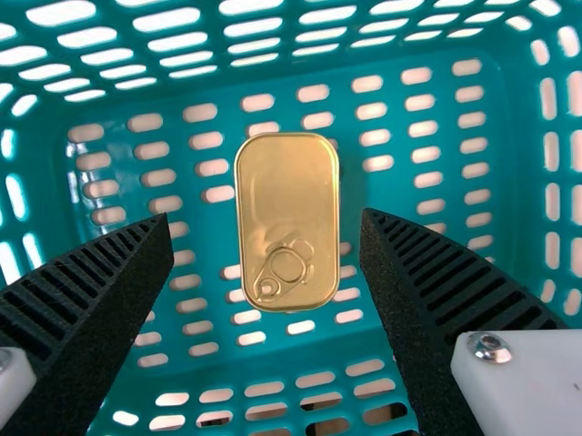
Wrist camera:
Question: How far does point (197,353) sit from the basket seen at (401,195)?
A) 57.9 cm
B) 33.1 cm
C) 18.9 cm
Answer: C

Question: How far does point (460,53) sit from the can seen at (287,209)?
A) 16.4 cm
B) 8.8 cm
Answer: A

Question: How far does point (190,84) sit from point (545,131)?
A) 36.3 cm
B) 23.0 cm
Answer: B

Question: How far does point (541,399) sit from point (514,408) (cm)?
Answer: 0.5 cm

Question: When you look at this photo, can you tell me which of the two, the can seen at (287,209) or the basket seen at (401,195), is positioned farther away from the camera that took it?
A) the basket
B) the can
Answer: A

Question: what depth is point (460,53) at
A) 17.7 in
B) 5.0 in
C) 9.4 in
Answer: C

